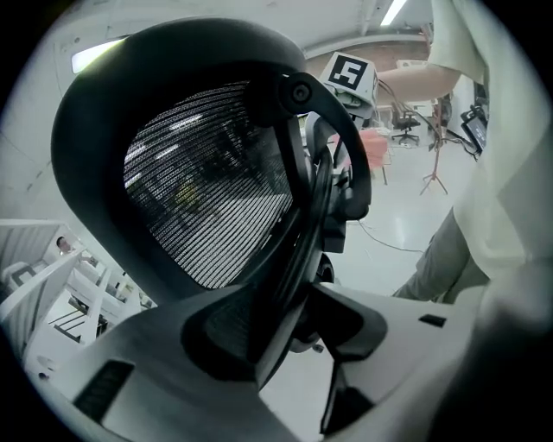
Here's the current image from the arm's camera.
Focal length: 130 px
Of the point at <388, 179> and the point at <348, 253>, the one sitting further away is the point at <388, 179>.
In this image, the depth of the point at <350, 232> is roughly 48 in.
Given the point at <314, 133> and the point at <390, 177>, the farther one from the lens is the point at <390, 177>.
The distance from the camera to the point at <386, 146> is 45 in.
The straight-line distance between the point at <314, 133> and the point at <348, 253> is 45 in.
